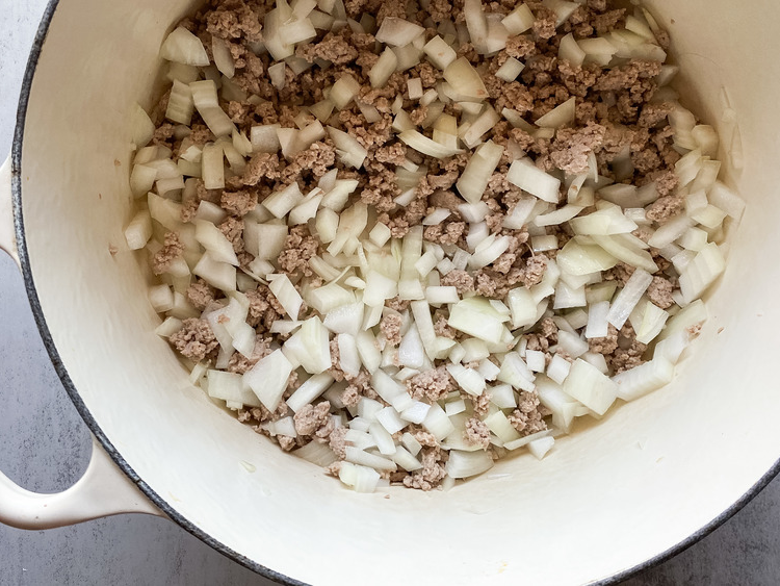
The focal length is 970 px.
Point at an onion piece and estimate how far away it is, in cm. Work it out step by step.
Location: (583, 258)
Edge pixels: (555, 256), (616, 261)
Apparent size = sqrt((616 - 555)^2 + (261 - 256)^2) = 61 px
Actual size: about 2.2 cm
Distance = focal length * actual size / apparent size = 970 * 2.2 / 61 = 35.0 cm
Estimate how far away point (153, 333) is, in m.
0.34
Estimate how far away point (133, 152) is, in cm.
34.1
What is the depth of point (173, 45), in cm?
33.5
